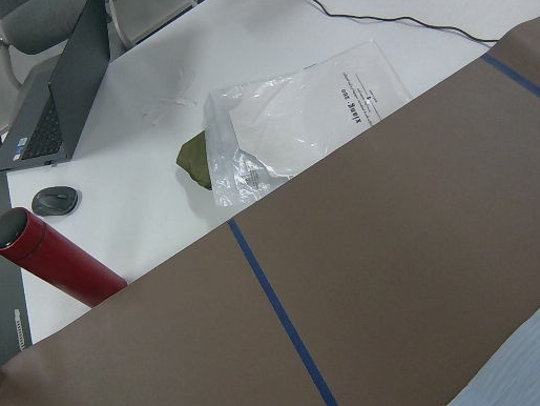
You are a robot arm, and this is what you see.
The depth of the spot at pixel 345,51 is 0.90 m.
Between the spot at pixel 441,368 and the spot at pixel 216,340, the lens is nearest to the spot at pixel 441,368.
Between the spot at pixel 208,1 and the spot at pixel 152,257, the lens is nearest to the spot at pixel 152,257.
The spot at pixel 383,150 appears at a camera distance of 0.62 m.
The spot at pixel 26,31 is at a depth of 1.92 m.
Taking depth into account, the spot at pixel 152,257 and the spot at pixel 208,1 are 0.67 m apart.
